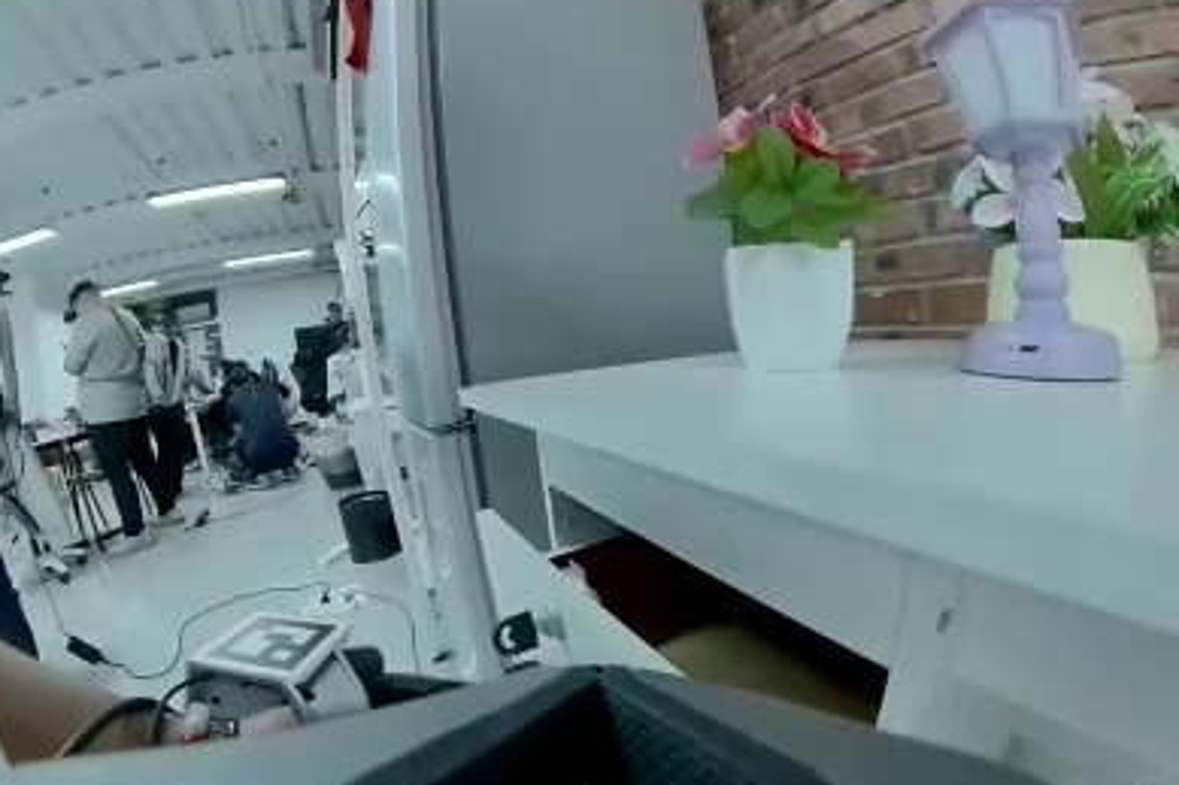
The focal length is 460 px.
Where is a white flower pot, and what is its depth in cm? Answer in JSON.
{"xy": [789, 295], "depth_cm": 22.1}
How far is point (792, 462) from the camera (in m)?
0.096
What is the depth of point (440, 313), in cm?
52.6
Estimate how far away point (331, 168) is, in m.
3.423
